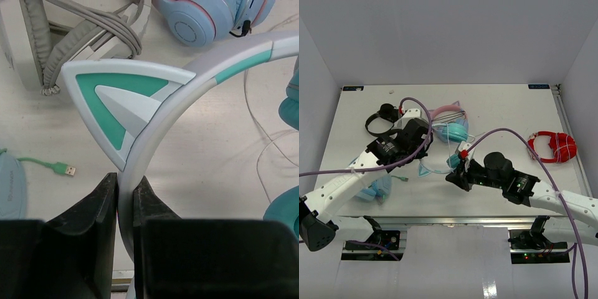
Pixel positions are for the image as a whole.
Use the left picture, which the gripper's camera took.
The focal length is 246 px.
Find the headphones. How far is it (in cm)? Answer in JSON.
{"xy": [234, 67], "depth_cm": 9.9}
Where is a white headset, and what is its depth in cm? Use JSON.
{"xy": [28, 37], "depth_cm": 24.5}
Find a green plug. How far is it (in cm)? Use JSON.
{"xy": [63, 169], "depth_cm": 34.2}
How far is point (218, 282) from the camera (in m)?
0.030
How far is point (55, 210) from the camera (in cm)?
35.2
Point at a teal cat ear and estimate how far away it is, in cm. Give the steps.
Pixel: (122, 93)
Endpoints: (78, 61), (152, 117)
Span in pixels = √((152 − 78)² + (117 − 61)²) = 93 px
Physical span ≈ 3.9 cm
Depth = focal length × physical span ÷ span in pixels = 246 × 3.9 ÷ 93 = 10.3 cm
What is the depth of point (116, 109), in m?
0.108
